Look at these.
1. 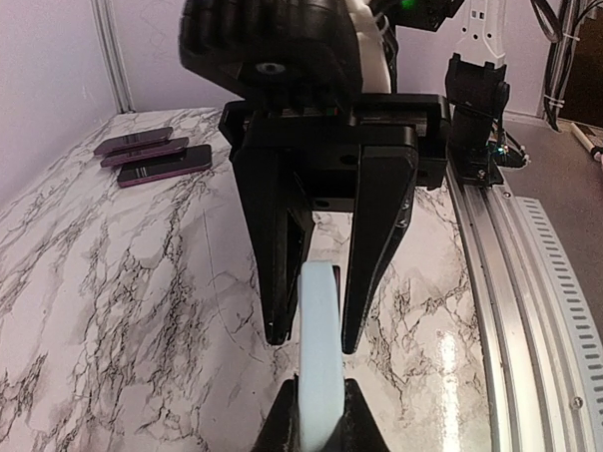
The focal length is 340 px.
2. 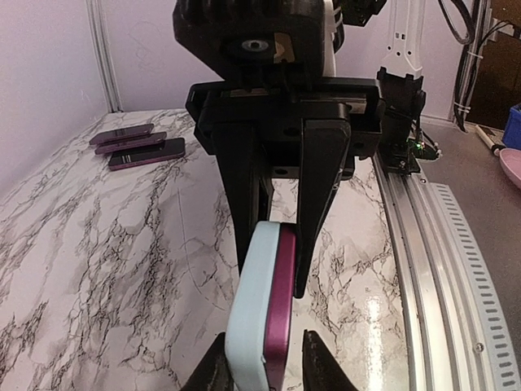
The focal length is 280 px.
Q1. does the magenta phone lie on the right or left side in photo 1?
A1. Left

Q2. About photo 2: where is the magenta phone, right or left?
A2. Left

